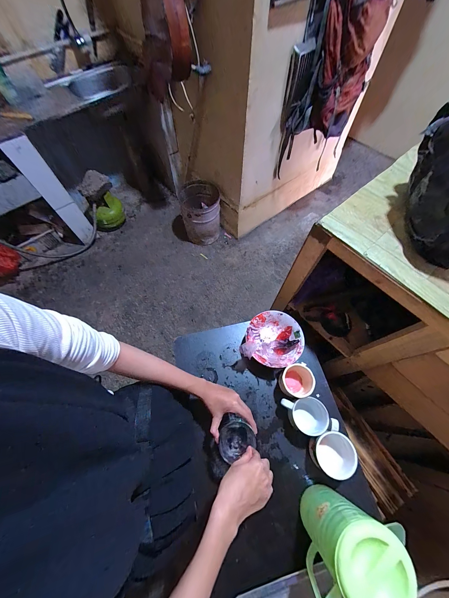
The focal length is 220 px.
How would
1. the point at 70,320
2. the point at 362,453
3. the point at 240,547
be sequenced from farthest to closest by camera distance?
the point at 362,453 → the point at 240,547 → the point at 70,320

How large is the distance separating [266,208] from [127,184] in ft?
4.263

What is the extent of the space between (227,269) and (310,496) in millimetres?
1311

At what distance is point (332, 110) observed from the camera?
122.3 centimetres

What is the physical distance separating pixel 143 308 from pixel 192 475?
120.7 centimetres

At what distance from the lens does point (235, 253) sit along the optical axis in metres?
1.669

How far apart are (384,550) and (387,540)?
0.013 meters

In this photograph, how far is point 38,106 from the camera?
1435mm

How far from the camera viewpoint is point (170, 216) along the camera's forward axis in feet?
6.122

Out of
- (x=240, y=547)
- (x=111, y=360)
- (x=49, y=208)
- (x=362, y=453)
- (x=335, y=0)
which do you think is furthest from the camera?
(x=49, y=208)

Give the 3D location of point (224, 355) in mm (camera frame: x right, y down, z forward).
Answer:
(0, 164, 638)

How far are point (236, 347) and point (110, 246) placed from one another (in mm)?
1507

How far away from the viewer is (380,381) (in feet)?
2.074

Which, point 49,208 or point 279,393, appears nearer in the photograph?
point 279,393

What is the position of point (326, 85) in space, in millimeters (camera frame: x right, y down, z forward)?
(531, -1114, 1159)

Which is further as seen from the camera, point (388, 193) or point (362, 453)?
point (362, 453)

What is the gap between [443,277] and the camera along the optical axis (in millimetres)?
418

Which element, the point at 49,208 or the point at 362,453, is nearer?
the point at 362,453

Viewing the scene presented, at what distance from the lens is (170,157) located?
5.979 feet

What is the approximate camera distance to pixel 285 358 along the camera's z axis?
1.950 ft

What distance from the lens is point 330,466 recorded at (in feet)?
1.607

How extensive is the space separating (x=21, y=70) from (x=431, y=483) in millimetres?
2803

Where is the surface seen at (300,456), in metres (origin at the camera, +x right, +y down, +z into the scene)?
(0.183, 0.382, 0.535)
